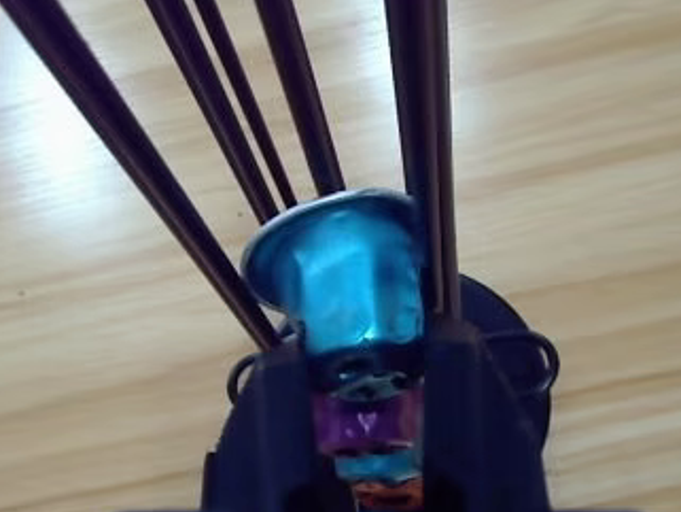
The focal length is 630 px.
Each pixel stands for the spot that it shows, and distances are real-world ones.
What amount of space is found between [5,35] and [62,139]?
0.091 m

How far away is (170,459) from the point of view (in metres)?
0.236

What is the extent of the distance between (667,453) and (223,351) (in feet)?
0.567

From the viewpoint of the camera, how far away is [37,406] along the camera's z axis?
0.256 meters

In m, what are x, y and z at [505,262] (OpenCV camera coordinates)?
(0.068, 0.003, 0.260)

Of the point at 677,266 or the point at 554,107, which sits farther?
the point at 554,107

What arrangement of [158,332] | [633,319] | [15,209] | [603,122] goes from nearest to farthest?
1. [633,319]
2. [158,332]
3. [603,122]
4. [15,209]

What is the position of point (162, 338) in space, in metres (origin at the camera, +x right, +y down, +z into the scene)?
(-0.074, 0.035, 0.265)

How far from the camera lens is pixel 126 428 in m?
0.246

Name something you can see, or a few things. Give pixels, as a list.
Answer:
- blue capsule (340,285)

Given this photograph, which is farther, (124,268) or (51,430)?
(124,268)

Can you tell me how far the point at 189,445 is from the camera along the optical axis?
9.38 inches

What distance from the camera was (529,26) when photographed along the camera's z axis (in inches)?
12.77

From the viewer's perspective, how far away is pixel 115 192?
30.9cm

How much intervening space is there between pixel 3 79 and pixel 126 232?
0.131 m

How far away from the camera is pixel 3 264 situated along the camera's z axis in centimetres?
29.7

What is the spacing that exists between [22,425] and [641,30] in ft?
1.071

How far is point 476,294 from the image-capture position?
24.3cm
